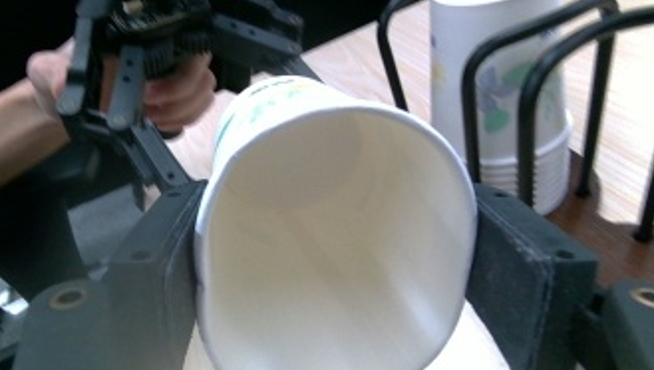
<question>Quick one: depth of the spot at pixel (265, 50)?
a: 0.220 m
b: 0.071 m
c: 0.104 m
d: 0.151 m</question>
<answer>a</answer>
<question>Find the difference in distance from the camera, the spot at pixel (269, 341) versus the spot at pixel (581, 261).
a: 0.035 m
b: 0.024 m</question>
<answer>b</answer>
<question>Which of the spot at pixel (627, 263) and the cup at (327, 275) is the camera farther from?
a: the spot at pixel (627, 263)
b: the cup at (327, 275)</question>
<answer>a</answer>
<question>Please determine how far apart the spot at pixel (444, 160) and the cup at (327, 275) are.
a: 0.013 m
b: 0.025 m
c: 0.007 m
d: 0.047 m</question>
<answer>d</answer>
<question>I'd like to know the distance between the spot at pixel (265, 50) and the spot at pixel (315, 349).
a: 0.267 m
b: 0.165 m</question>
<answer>b</answer>
